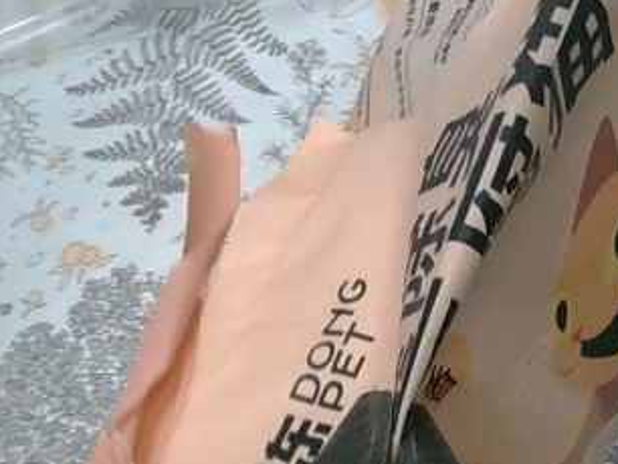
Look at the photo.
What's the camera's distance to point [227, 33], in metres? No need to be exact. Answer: ~0.39 m
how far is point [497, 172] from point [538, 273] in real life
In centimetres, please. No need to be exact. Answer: ~3 cm
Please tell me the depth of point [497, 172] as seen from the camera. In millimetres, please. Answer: ~134 mm
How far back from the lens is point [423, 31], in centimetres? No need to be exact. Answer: ~24 cm
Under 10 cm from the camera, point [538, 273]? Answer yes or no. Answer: no
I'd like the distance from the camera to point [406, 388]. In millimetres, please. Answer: ~125 mm
